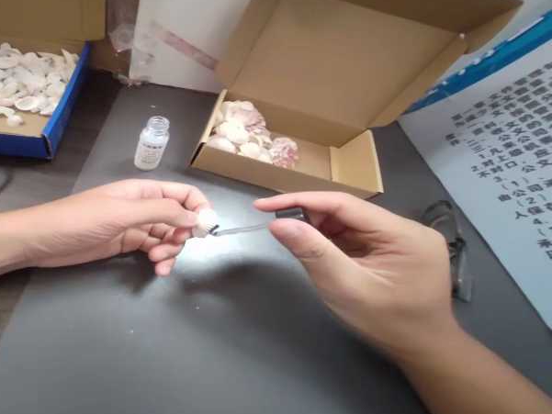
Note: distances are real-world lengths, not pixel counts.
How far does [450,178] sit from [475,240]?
98mm

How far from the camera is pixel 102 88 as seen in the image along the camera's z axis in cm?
28.0

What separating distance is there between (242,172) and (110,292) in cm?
17.5

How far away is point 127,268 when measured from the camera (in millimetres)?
194

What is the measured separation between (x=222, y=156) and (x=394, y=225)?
152mm

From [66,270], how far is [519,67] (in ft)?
1.691

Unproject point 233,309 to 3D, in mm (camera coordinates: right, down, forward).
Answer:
(-31, 98, 219)

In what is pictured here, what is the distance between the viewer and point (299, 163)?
35.1 cm

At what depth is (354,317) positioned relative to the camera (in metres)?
0.174

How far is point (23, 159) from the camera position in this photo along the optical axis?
191 millimetres

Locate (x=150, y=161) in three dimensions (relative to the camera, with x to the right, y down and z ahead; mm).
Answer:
(-106, -52, 236)

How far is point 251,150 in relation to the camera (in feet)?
0.966

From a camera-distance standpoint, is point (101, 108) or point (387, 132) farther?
point (387, 132)

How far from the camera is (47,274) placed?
16.2cm

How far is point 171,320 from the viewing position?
0.191m

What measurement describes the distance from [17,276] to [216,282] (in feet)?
0.466

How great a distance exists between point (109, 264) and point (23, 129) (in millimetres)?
185

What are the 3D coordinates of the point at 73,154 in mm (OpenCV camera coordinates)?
(-179, -63, 218)

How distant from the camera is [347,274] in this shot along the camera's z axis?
0.533 ft
